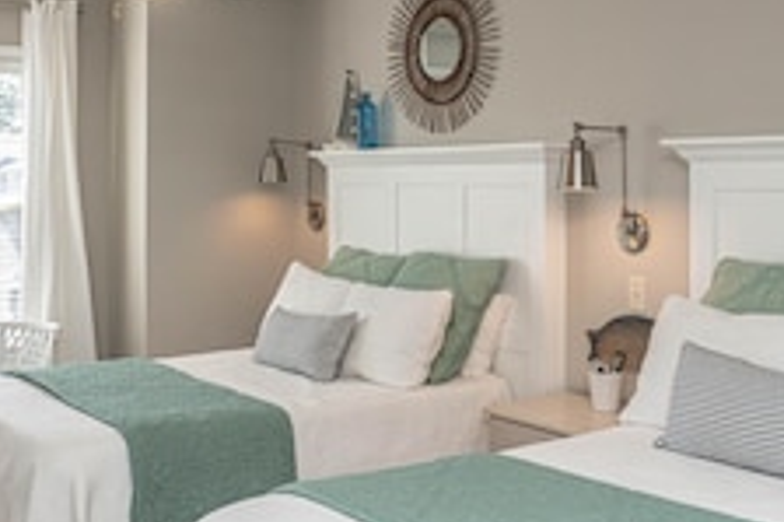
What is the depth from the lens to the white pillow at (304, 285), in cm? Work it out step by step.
Edges: (273, 297), (349, 311)
Actual size across the line of sight: about 31.5 cm
Size in pixels = sqrt((349 - 273)^2 + (311 - 297)^2) = 77 px
Focal length: about 1170 px
Depth = focal length * actual size / size in pixels = 1170 * 31.5 / 77 = 478.6 cm
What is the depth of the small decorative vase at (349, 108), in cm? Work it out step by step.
Edges: (355, 71), (345, 144)
Actual size across the line of sight: about 35.2 cm
Size in pixels = sqrt((355 - 345)^2 + (144 - 71)^2) = 74 px
Depth = focal length * actual size / size in pixels = 1170 * 35.2 / 74 = 556.5 cm
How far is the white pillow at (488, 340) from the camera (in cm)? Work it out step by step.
Edges: (508, 293), (474, 377)
Actual size across the line of sight: about 35.2 cm
Size in pixels = sqrt((508 - 474)^2 + (377 - 293)^2) = 91 px
Depth = focal length * actual size / size in pixels = 1170 * 35.2 / 91 = 452.6 cm
